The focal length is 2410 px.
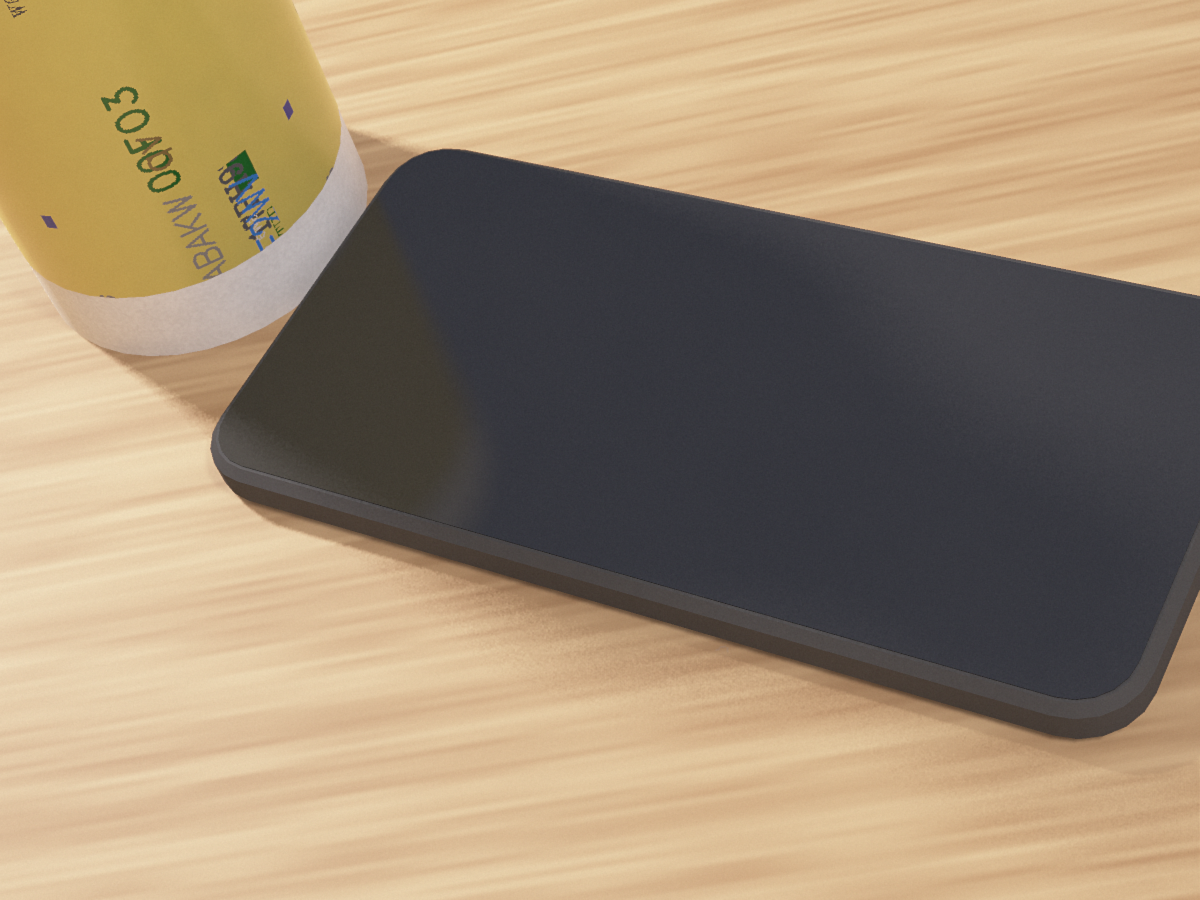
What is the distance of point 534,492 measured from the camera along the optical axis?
361 millimetres

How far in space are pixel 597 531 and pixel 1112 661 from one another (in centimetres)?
7.8

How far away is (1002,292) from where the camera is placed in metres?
0.36

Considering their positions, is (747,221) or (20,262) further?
(20,262)

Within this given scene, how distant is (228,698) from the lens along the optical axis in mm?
361

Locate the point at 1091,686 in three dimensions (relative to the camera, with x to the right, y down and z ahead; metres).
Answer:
(0.065, 0.031, 0.318)

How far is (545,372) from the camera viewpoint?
0.38 m

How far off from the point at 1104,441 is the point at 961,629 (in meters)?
0.04

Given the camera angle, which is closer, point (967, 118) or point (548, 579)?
point (548, 579)

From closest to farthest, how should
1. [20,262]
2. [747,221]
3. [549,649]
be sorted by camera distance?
[549,649], [747,221], [20,262]

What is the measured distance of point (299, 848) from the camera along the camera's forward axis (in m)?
0.34

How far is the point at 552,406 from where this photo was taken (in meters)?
0.37

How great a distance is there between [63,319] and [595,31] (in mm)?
108

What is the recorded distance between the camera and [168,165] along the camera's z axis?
37.9 centimetres

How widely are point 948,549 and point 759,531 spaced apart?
28mm

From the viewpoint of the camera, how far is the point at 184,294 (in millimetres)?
399

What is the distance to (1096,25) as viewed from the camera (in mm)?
407

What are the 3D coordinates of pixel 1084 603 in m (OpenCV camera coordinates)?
(0.066, 0.021, 0.326)

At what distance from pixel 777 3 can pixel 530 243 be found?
7.2 cm

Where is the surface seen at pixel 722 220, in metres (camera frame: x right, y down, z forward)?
(0.020, -0.037, 0.388)

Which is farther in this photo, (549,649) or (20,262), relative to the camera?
(20,262)

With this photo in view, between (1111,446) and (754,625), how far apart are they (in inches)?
2.24

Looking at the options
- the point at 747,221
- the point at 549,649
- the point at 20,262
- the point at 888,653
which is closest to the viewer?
the point at 888,653
